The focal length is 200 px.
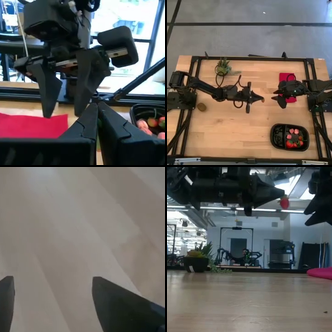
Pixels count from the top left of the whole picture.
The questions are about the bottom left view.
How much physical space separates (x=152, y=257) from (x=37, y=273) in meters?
0.14

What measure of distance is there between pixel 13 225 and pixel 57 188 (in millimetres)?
94

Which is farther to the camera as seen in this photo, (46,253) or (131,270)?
(46,253)

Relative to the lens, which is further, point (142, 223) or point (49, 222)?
point (49, 222)

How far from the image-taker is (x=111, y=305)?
0.09 metres

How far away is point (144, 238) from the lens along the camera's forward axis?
10.54 inches

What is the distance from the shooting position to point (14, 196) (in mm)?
336

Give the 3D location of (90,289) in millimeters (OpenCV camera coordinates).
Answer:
(8, 49, 249)

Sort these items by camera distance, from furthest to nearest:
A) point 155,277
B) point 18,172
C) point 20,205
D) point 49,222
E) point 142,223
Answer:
1. point 18,172
2. point 20,205
3. point 49,222
4. point 142,223
5. point 155,277

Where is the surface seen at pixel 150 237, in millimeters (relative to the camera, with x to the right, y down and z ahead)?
(80, -14, 267)

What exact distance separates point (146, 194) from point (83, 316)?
0.598 feet

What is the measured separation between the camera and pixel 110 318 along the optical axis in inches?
3.65

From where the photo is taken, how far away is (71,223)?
29.4 centimetres

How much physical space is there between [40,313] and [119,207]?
0.18 meters

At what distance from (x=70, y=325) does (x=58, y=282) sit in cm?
5.5

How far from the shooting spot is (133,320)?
0.08m

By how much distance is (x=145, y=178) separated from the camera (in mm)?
305

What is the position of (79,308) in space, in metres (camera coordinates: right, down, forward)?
(-0.005, 0.071, 0.241)

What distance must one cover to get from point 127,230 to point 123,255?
1.39 inches

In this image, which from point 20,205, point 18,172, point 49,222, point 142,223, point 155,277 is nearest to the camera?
point 155,277

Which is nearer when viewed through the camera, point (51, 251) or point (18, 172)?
point (51, 251)

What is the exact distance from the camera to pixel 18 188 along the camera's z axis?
34.4 centimetres

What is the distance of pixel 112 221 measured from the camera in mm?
285
